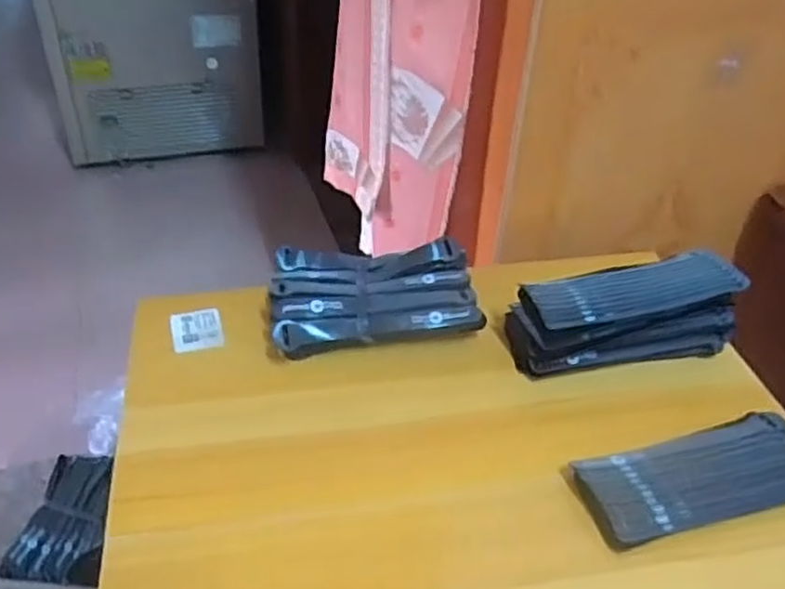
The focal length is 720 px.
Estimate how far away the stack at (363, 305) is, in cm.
73.0
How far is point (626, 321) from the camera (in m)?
0.66
